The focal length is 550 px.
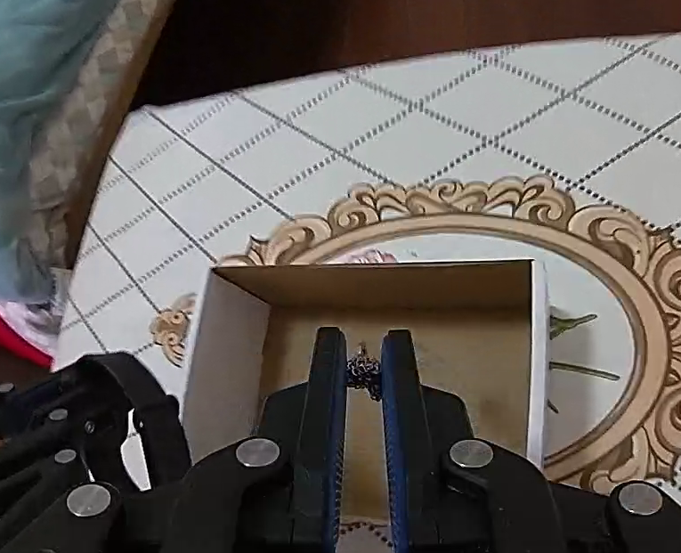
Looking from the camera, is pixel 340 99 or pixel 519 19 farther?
pixel 519 19

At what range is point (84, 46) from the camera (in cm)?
56.9

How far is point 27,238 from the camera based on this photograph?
50.1 centimetres

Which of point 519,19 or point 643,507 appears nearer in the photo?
point 643,507

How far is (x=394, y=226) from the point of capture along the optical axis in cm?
34.2

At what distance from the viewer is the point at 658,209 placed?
0.276 m

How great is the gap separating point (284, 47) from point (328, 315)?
3.065ft

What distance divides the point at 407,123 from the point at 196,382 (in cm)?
21.8

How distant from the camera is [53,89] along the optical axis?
0.530 meters

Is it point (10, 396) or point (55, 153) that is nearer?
point (10, 396)

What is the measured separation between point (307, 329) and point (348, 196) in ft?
0.305

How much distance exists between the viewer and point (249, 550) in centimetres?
7.1

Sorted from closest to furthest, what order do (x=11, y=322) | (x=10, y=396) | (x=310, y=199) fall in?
(x=10, y=396) < (x=310, y=199) < (x=11, y=322)

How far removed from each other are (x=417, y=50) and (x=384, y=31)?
98mm

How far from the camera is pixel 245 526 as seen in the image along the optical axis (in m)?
0.073

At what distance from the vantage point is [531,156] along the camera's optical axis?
1.052 ft

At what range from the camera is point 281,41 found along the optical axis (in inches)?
43.98

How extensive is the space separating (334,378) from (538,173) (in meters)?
0.250

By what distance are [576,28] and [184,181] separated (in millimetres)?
782

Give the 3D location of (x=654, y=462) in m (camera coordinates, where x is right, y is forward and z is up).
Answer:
(0.157, 0.237, -0.100)

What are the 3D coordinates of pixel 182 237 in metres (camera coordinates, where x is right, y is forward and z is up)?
(-0.121, 0.411, 0.028)

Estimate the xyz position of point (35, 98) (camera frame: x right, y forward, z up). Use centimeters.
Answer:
(-33.0, 50.0, 17.9)

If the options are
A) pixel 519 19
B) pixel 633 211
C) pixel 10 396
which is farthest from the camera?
pixel 519 19
